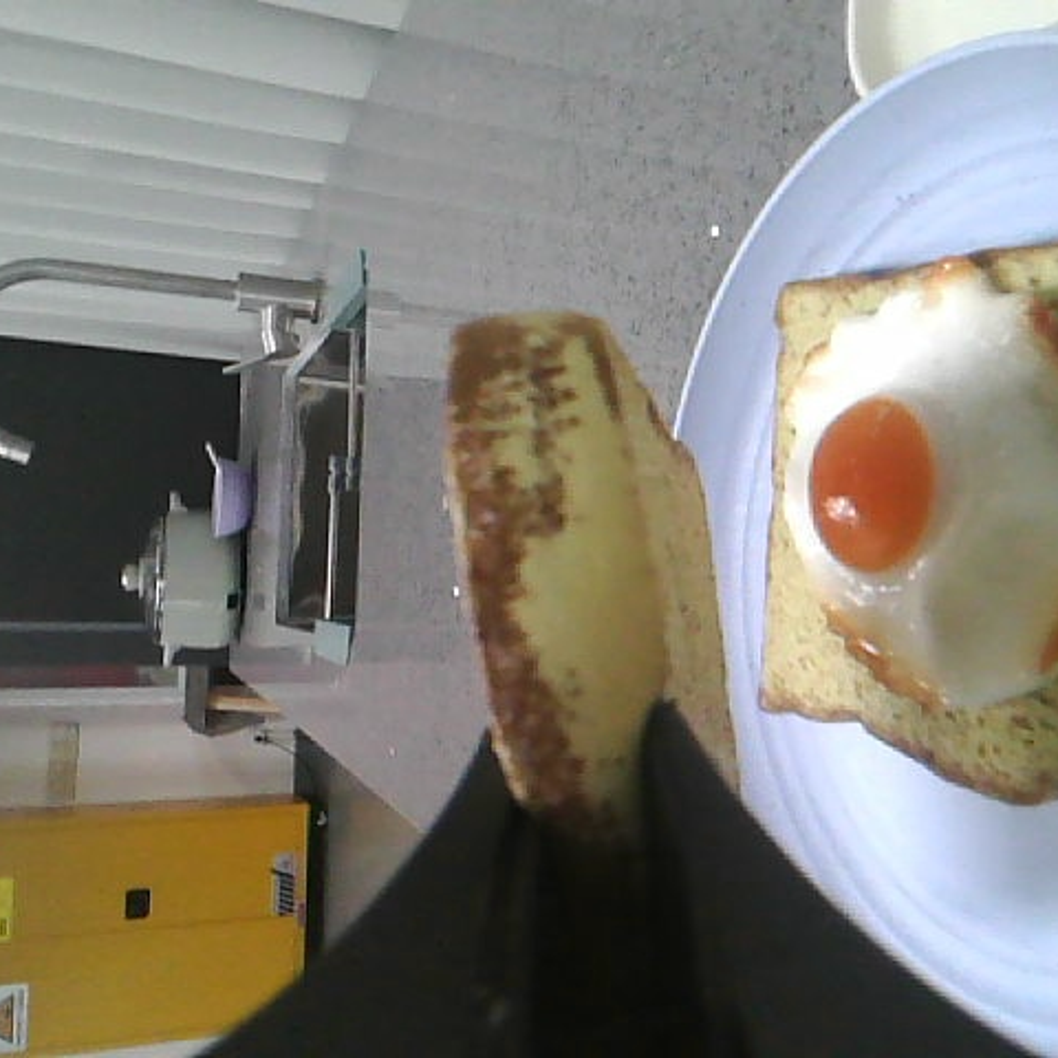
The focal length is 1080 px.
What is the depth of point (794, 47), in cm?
33.1
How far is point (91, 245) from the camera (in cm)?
151.5
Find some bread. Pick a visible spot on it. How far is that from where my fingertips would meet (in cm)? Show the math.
Where the fingertips would meet: at (596, 801), depth ≈ 11.7 cm
Bread: at (571, 486), depth ≈ 10.3 cm
Ahead = object depth - fingertip depth = 10.3 - 11.7 = -1.4 cm
Right of the fingertips ≈ -0.3 cm
Down from the fingertips ≈ -3.4 cm
Total distance = sqrt(ahead^2 + right^2 + down^2) = sqrt((-1.4)^2 + (-0.3)^2 + (-3.4)^2) = 3.7 cm
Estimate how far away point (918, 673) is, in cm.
21.8
